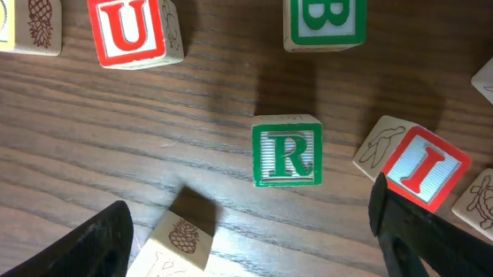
To set a block down between the block at pixel (134, 16) and the red-edged cube at pixel (427, 165) in the image, which side of the block at pixel (134, 16) should it go on, right or left? Return JSON.
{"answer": "right"}
Suppose a robot must pull the block at pixel (134, 16), not push it, so it lines up with the image centre. Which side of the block at pixel (134, 16) should the gripper hold, left or right? Return JSON.
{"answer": "right"}
Were the red-edged cube at pixel (427, 165) moved across to the gripper's other side, would it appear right of the gripper in the image? Return JSON.
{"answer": "no"}
